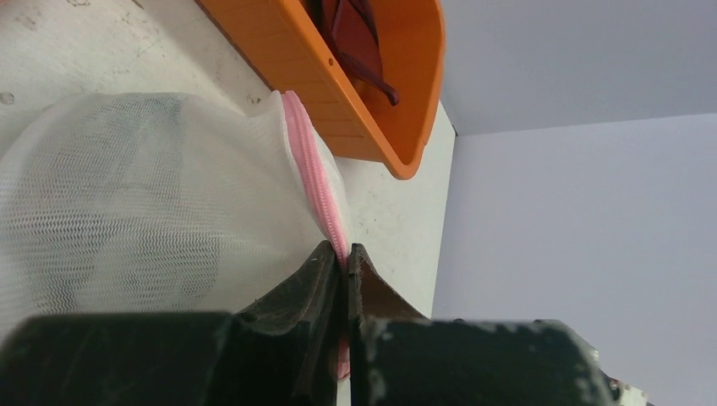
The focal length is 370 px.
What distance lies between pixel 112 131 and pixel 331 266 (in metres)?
0.166

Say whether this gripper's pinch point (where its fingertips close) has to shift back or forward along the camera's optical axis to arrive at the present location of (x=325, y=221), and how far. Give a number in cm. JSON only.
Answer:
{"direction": "back", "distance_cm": 2.0}

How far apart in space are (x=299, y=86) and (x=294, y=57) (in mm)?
41

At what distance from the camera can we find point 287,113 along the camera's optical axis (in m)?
0.148

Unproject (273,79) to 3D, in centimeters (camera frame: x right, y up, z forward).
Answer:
(-7.9, 12.2, 34.7)

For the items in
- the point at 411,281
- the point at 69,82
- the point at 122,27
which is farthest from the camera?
the point at 411,281

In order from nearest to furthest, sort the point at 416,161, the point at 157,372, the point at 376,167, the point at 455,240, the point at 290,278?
the point at 157,372, the point at 290,278, the point at 416,161, the point at 376,167, the point at 455,240

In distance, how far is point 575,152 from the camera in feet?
2.706

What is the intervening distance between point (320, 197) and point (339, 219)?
10 mm

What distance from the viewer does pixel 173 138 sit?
210 mm

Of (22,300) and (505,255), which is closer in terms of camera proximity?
(22,300)

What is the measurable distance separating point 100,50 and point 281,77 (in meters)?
0.141

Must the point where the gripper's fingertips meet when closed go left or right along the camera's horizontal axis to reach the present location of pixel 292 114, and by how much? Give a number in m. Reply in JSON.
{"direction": "left", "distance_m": 0.021}

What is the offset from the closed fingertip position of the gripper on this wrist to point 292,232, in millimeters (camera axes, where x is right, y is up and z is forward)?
(-23, 6, 12)

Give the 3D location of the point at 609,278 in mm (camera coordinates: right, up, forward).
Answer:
(485, -136, 696)

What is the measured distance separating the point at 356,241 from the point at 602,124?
680mm

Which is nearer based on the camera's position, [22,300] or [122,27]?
[22,300]

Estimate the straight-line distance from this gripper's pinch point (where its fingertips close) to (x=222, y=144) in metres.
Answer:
0.085

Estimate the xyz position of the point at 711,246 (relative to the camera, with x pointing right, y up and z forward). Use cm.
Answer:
(63.0, -6.9, 64.3)

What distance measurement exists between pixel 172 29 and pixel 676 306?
0.844 metres

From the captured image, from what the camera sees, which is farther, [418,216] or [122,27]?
[418,216]

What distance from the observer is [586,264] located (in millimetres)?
724

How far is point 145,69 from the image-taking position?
0.864 ft

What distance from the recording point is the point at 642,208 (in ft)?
2.350

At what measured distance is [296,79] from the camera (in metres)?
0.326

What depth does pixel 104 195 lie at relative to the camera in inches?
7.28

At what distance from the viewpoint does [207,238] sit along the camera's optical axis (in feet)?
0.593
